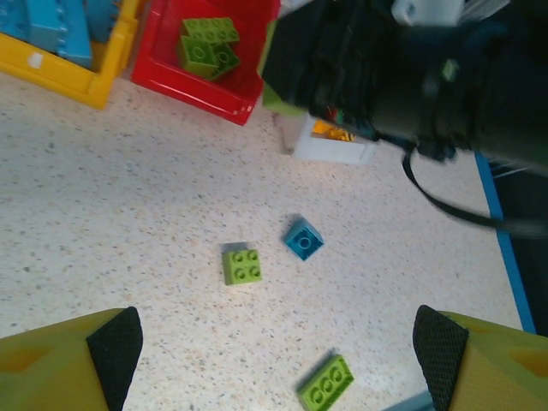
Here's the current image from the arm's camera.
Operator: If only the left half of the picture were blacked out, would the yellow bin near <26, 62> be mostly blacked out too?
Robot: yes
Operator: Which half of the photo could be discarded by mistake without losing the part of the yellow bin near <26, 62>, left or right?
Robot: right
